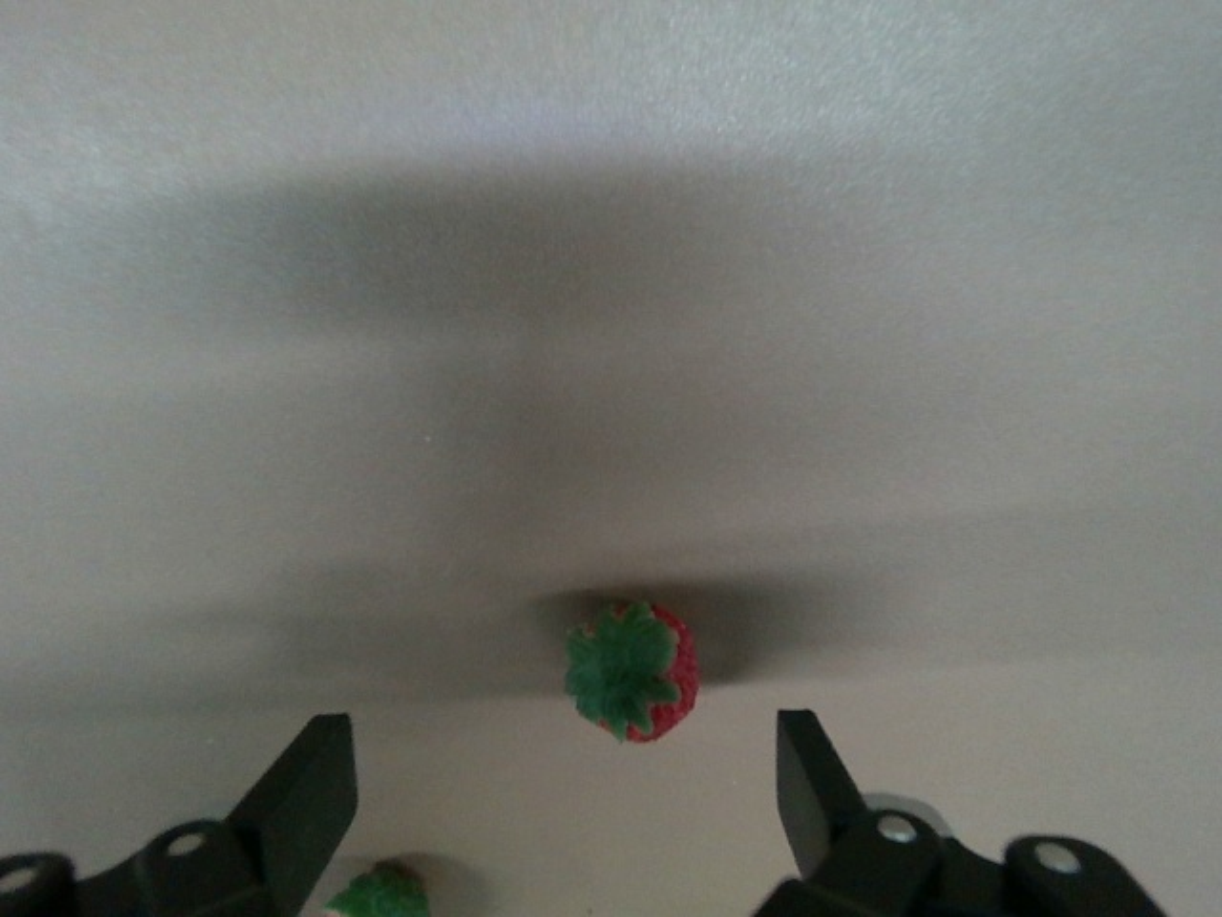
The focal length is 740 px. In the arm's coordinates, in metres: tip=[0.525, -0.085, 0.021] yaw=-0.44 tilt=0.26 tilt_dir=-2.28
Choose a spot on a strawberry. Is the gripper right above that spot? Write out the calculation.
Strawberry: at (634, 677)
Going straight down, the gripper lands at: (574, 687)
Offset right in the image ≈ 0.015 m
Offset up in the image ≈ 0.004 m
Image right, in the arm's axes = (cos(yaw), sin(yaw)) = (cos(-0.44), sin(-0.44)) = (0.905, -0.426)
Image up, in the arm's axes = (-sin(yaw), cos(yaw)) = (0.426, 0.905)
Move = offset right × image right + offset up × image up = 0.015 × (0.905, -0.426) + 0.004 × (0.426, 0.905) = (0.015, -0.003) m
New position = tip + move = (0.525, -0.085) + (0.015, -0.003) = (0.540, -0.088) m
Distance to move = √(0.015² + (-0.003)²) = 0.015 m
Lined up (within 0.02 m)? 0.015 < 0.02, so yes
